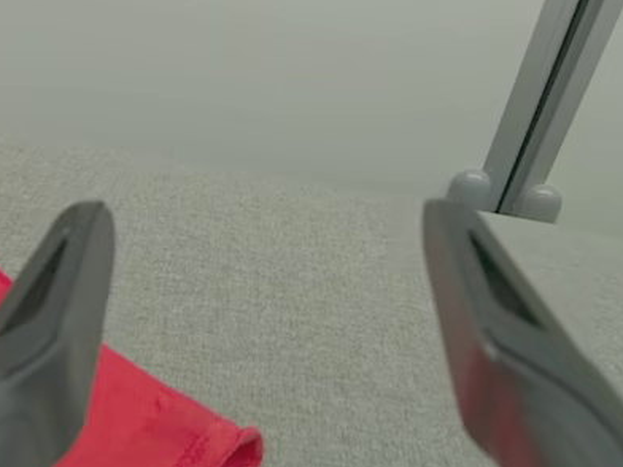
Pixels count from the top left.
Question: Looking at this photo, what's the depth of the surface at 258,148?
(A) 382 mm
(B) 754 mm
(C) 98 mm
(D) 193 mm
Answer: B

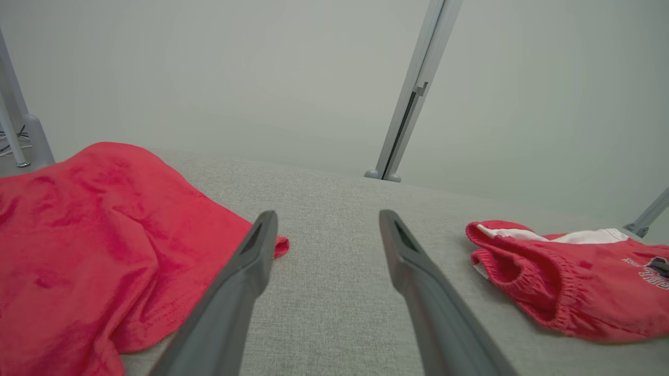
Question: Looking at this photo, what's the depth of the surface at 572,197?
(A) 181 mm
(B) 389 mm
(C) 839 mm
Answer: C

